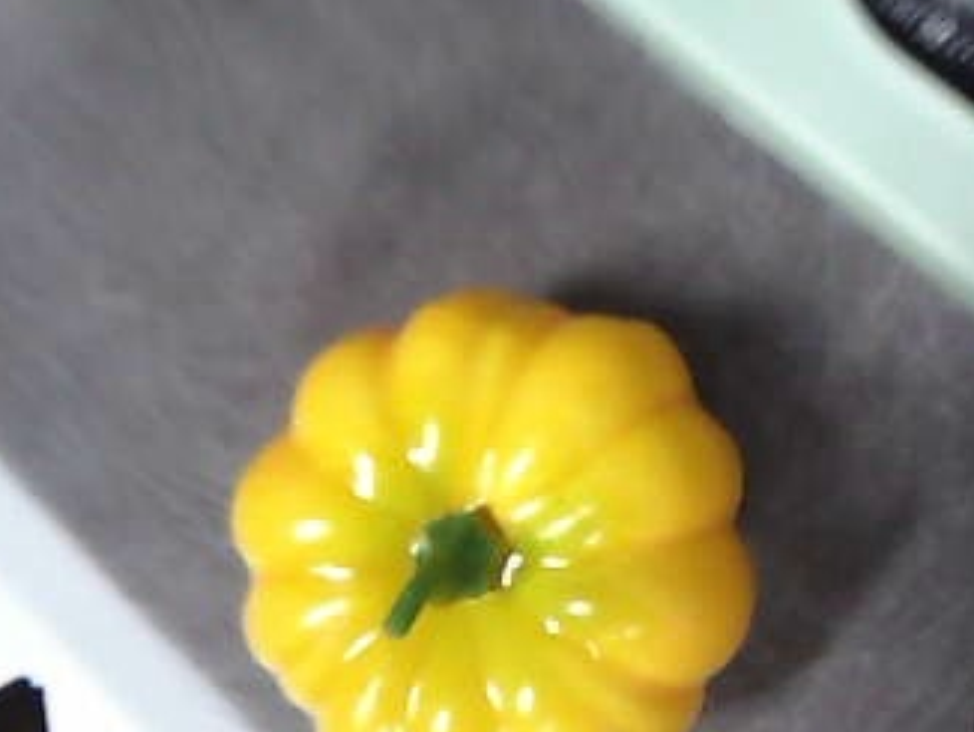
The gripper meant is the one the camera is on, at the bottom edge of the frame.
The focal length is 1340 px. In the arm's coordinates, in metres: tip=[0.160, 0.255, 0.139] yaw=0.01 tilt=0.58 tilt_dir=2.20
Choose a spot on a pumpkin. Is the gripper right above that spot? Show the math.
Pumpkin: pixel (494, 557)
Spot straight below the gripper: (692, 651)
Error right in the image ≈ -0.028 m
Error up in the image ≈ 0.012 m
Image right, in the arm's axes = (cos(yaw), sin(yaw)) = (cos(0.01), sin(0.01)) = (1.000, 0.010)
Image up, in the arm's axes = (-sin(yaw), cos(yaw)) = (-0.010, 1.000)
Move = error right · image right + error up · image up = -0.028 · (1.000, 0.010) + 0.012 · (-0.010, 1.000) = (-0.028, 0.012) m
New position = tip + move = (0.160, 0.255) + (-0.028, 0.012) = (0.132, 0.267) m
Distance to move = √((-0.028)² + 0.012²) = 0.030 m
Lined up (within 0.02 m)? 0.030 ≥ 0.02, so no
